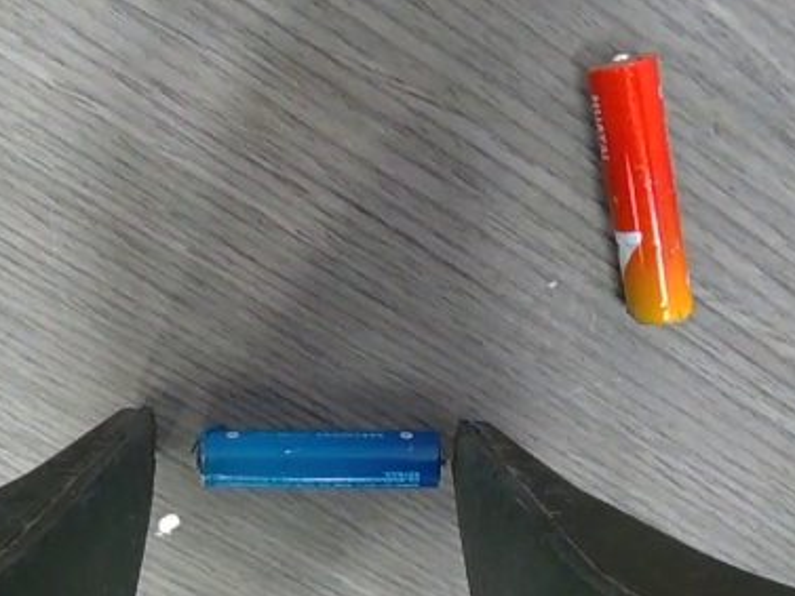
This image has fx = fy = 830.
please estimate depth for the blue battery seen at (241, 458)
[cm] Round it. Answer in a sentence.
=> In this image, the depth of the blue battery seen at (241, 458) is roughly 14 cm.
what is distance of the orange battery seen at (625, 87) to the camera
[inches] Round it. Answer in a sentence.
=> The range from the camera to the orange battery seen at (625, 87) is 5 in.
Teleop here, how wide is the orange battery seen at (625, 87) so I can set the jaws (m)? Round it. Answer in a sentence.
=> Width-wise, the orange battery seen at (625, 87) comes in at 0.01 m.
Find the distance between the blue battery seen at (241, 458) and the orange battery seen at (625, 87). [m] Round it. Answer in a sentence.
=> A straight line from the blue battery seen at (241, 458) to the orange battery seen at (625, 87) would be 0.09 m long.
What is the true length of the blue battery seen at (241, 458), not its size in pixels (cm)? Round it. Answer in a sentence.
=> The actual length of the blue battery seen at (241, 458) is close to 4 cm.
